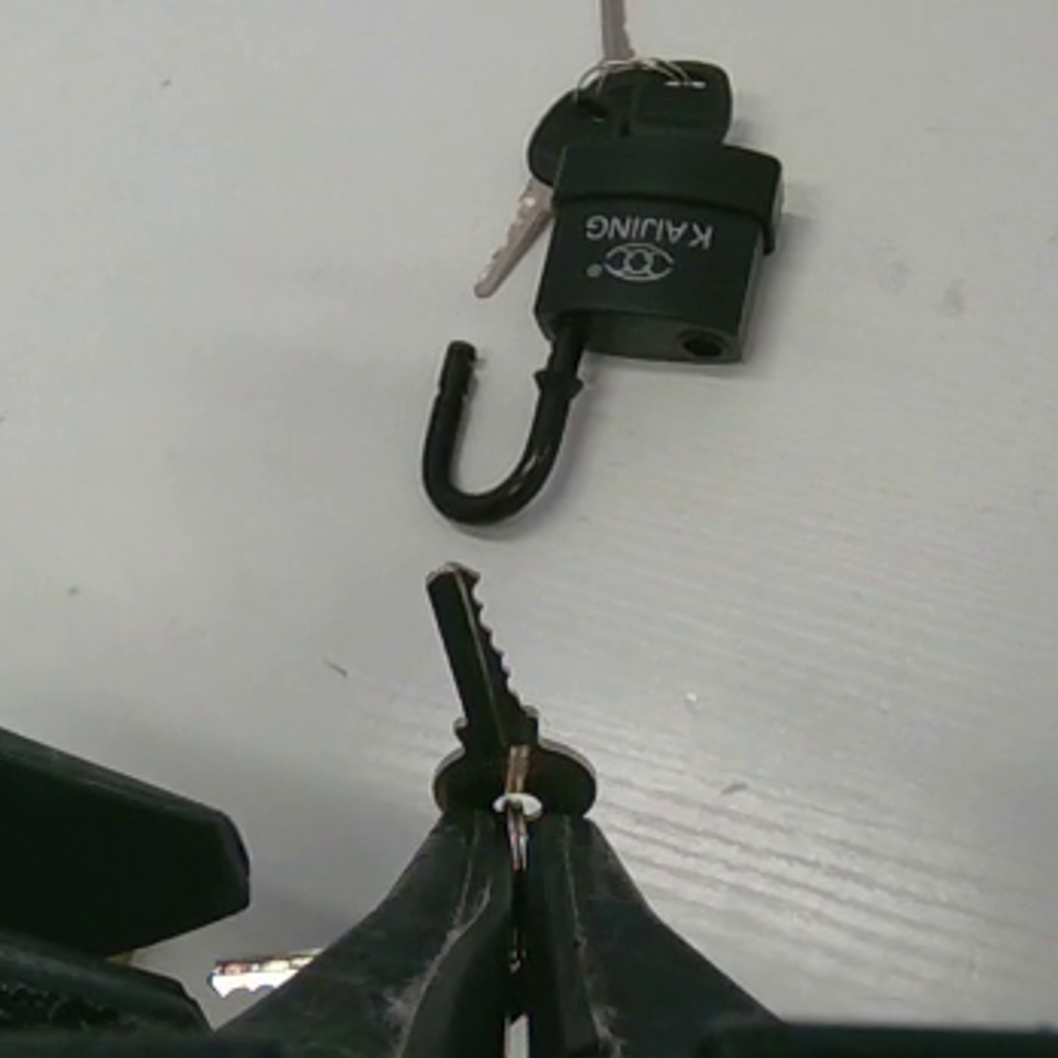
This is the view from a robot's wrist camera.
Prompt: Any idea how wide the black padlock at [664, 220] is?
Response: Approx. 52 mm

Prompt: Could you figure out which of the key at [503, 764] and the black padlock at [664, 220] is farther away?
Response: The black padlock

